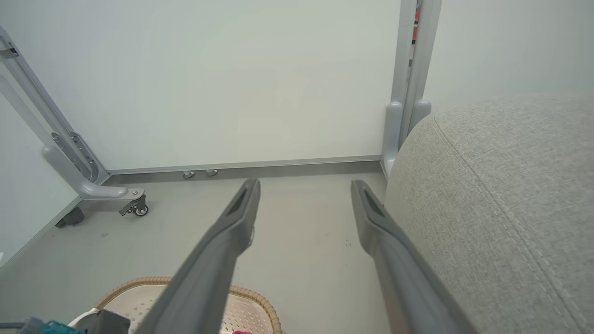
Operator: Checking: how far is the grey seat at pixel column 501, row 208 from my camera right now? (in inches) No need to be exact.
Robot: 7 in
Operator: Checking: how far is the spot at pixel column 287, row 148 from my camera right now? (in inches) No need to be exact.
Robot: 26 in
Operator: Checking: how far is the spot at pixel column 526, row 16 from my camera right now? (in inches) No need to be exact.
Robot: 17 in
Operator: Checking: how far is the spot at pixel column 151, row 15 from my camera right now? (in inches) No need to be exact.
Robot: 19 in
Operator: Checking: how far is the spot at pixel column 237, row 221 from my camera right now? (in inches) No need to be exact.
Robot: 3 in
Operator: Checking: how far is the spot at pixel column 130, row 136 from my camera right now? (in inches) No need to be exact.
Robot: 27 in
